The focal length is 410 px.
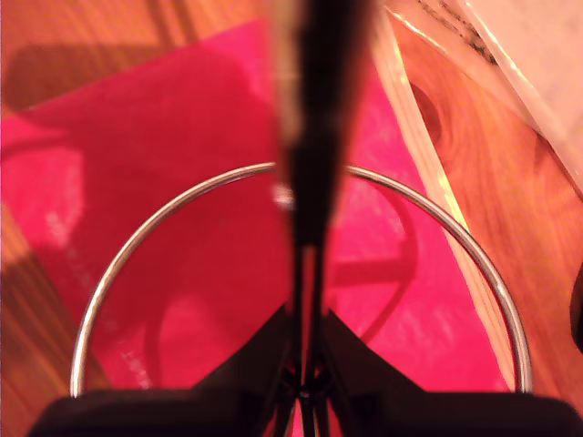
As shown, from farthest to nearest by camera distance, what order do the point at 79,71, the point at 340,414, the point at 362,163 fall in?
1. the point at 362,163
2. the point at 79,71
3. the point at 340,414

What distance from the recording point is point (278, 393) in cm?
8.5

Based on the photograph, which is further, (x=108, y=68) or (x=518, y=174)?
(x=518, y=174)

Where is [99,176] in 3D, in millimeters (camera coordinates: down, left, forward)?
(-17, 77, 160)

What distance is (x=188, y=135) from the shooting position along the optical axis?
166 mm

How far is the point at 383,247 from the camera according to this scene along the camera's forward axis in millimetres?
188

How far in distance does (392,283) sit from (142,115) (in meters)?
0.129

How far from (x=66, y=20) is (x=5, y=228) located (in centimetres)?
8.1

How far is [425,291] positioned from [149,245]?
0.125 meters

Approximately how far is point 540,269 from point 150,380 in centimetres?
19.1

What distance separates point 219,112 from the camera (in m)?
0.168

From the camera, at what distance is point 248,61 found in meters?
0.170

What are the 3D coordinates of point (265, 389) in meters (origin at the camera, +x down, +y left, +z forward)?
(0.031, 0.006, 0.076)

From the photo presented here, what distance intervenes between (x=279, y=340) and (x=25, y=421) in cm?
13.0

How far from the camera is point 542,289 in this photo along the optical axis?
0.688 feet

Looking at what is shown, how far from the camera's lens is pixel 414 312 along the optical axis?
19.4 cm

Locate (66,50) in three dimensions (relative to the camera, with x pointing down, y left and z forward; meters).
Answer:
(-0.064, 0.087, 0.155)

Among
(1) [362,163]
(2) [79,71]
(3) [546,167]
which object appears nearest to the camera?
(2) [79,71]

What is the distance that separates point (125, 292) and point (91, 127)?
0.215 ft

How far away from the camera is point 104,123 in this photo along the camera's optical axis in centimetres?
16.0

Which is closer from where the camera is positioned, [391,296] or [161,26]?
[161,26]

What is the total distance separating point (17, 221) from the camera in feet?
0.510

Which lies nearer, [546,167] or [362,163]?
[362,163]
